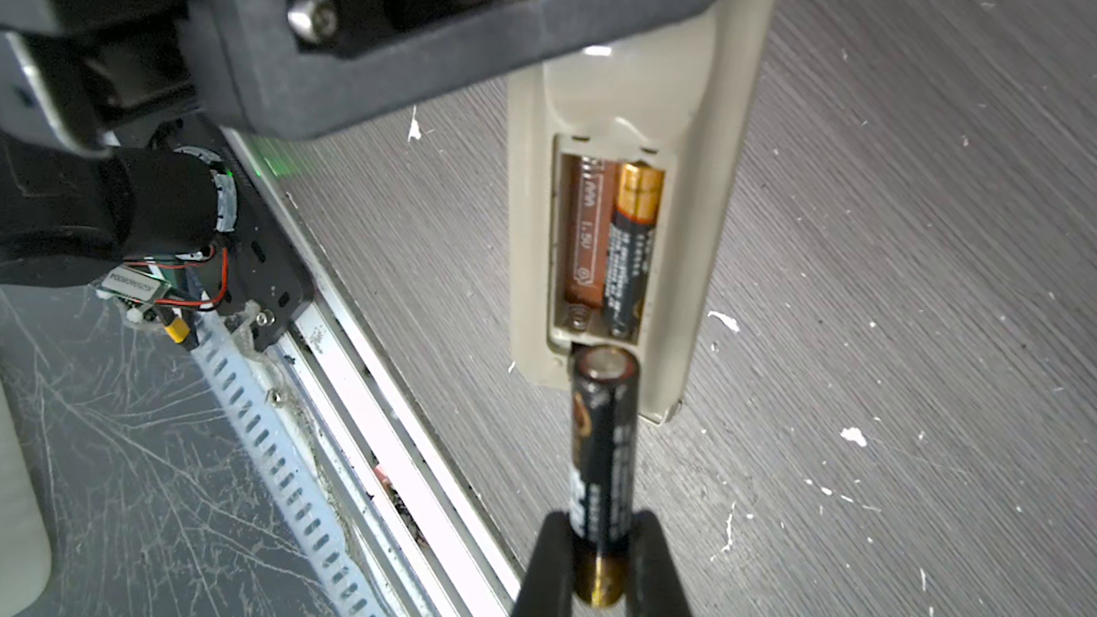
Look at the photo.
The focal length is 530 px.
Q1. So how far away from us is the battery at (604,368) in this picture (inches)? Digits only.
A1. 3.0

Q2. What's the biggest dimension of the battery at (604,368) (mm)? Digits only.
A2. 42

